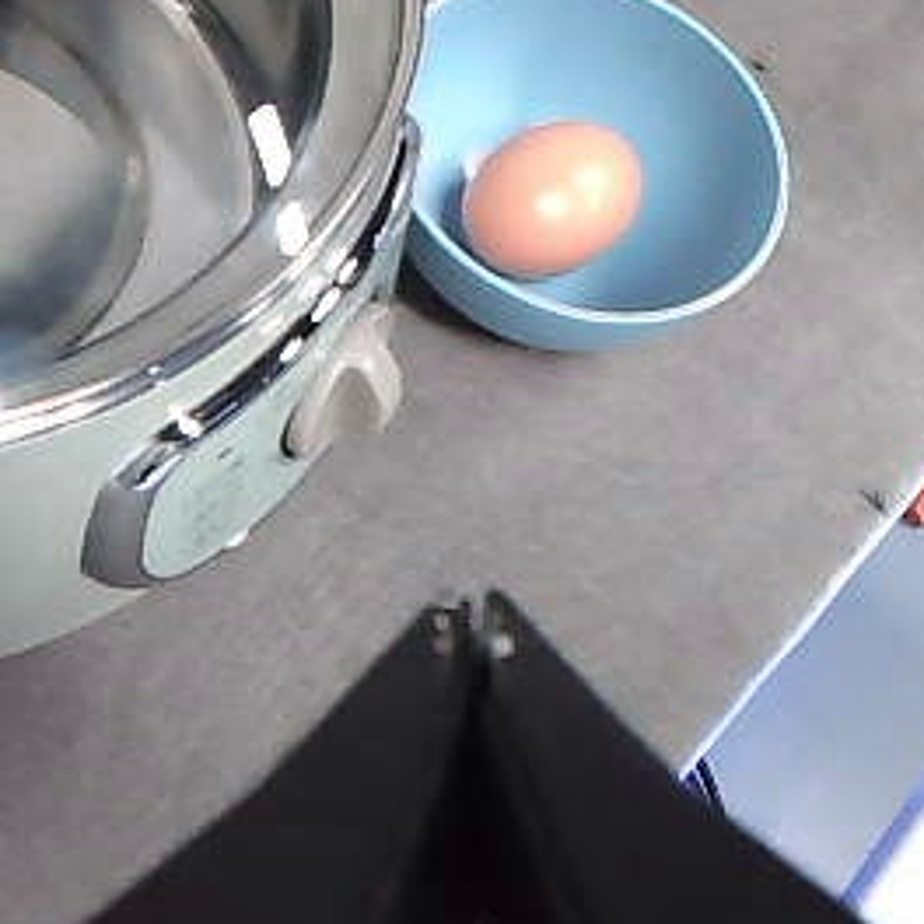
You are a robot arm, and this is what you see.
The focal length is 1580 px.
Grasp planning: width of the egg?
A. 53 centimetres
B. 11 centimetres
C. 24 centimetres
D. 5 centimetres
D.
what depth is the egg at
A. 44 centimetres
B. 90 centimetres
A.
